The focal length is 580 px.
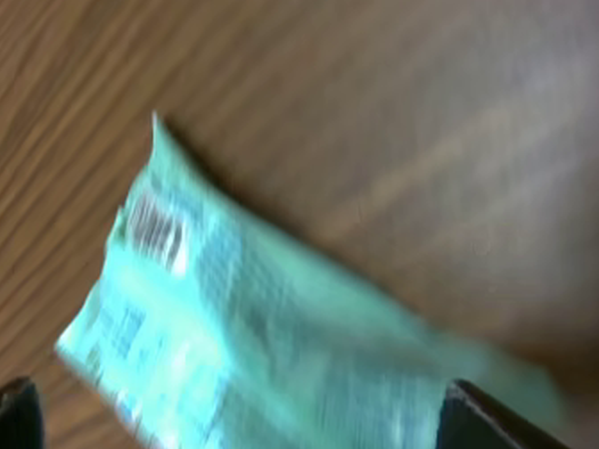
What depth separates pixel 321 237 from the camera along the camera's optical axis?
15.6cm

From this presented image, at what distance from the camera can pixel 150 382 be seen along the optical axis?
6.82 inches

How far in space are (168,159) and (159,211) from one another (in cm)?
1.6

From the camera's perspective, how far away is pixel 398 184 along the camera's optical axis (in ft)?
0.482

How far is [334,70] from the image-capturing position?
15.3cm

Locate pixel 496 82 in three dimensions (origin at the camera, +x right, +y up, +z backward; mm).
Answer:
(45, 33, -137)

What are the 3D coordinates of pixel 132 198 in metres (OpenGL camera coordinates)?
(-0.054, 0.008, -0.181)

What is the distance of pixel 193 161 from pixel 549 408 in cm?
11.2

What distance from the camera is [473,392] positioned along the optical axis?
89 millimetres

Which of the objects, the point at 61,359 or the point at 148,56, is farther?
the point at 61,359

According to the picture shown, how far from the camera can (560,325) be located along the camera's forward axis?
133 mm

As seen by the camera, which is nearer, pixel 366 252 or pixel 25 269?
pixel 366 252

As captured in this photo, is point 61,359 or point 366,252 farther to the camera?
point 61,359

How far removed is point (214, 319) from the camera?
0.159 m

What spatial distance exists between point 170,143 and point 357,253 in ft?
0.222

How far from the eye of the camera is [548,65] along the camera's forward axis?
13.2cm

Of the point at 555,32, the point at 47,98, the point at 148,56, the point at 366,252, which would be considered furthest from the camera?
the point at 47,98

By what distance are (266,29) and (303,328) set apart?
84mm

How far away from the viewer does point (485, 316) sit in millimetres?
140

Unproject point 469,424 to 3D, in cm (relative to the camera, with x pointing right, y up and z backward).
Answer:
(2.4, -2.8, -8.6)

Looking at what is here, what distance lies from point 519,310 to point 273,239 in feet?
0.208

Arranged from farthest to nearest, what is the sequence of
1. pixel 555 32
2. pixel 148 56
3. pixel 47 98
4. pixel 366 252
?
1. pixel 47 98
2. pixel 148 56
3. pixel 366 252
4. pixel 555 32

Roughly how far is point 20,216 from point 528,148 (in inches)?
6.82
